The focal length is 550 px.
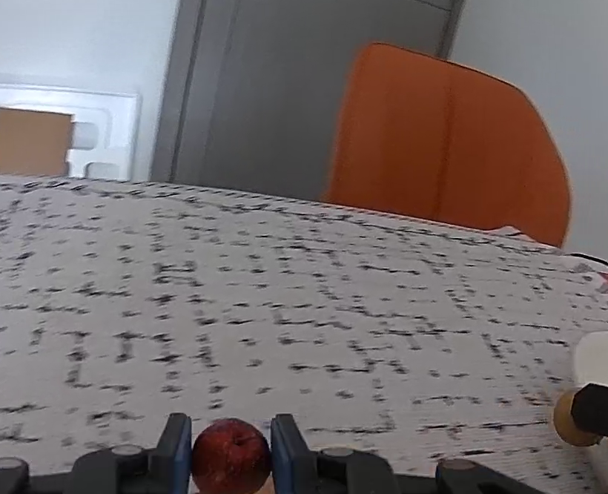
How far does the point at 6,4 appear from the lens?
4.305ft

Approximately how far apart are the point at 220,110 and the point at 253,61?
0.599 feet

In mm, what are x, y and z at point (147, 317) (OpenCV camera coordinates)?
(-85, 38, 292)

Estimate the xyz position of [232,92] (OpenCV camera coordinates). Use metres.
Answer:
(-0.208, -0.472, 1.625)

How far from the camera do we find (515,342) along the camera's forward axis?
0.378m

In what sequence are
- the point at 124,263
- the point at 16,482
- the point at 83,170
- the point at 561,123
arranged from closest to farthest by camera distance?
the point at 16,482 < the point at 124,263 < the point at 561,123 < the point at 83,170

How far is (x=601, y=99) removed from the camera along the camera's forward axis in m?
1.133

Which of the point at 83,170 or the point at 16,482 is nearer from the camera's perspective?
the point at 16,482

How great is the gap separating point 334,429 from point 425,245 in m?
0.278

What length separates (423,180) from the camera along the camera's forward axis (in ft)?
2.675

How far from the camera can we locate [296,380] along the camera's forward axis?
276mm

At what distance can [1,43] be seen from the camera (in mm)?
1360

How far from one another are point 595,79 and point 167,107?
1190mm

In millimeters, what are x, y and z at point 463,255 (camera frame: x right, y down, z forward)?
(148, 6, 496)

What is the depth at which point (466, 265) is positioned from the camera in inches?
18.64

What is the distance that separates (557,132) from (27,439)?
4.512 feet

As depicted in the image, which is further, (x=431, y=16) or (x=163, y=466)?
(x=431, y=16)

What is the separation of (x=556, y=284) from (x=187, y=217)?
353mm

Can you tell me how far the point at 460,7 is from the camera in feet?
5.503

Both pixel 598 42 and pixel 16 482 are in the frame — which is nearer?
pixel 16 482

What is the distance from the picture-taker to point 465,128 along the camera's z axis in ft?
2.785

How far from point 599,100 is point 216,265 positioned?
3.765 feet

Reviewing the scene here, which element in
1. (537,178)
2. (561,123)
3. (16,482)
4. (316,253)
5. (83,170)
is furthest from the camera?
(83,170)
